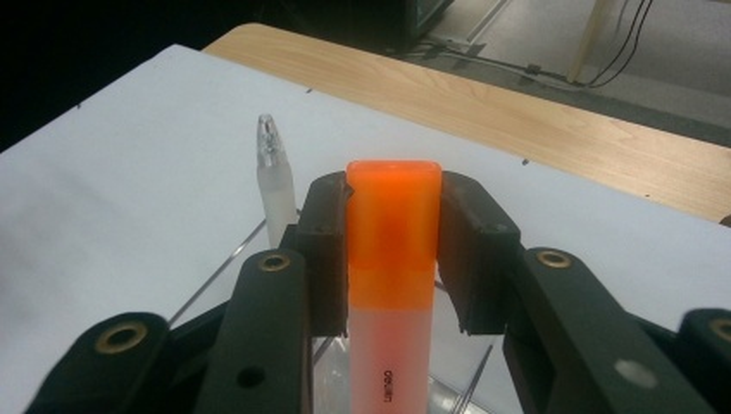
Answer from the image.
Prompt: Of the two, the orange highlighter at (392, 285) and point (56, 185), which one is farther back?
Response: point (56, 185)

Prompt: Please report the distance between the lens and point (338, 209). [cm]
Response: approx. 8.6 cm

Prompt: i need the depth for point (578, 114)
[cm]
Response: approx. 32.6 cm

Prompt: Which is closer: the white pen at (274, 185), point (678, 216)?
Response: the white pen at (274, 185)

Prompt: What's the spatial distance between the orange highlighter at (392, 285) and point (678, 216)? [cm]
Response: approx. 23.5 cm

